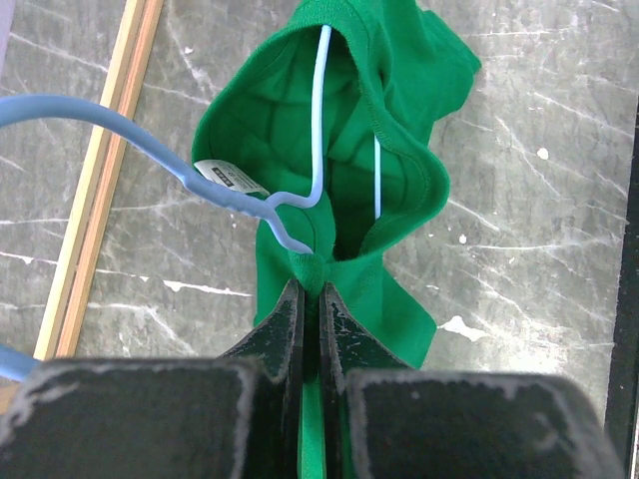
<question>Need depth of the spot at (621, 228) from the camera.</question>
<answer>0.340 m</answer>
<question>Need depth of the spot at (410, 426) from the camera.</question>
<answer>0.031 m</answer>
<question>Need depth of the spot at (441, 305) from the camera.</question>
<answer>0.363 m</answer>
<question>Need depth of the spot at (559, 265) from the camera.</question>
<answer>0.346 m</answer>
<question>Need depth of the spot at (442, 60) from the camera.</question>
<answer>0.318 m</answer>
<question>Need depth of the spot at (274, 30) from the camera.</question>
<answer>0.418 m</answer>
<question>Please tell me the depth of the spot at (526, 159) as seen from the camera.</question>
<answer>0.359 m</answer>
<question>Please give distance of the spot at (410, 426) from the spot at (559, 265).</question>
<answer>0.378 m</answer>
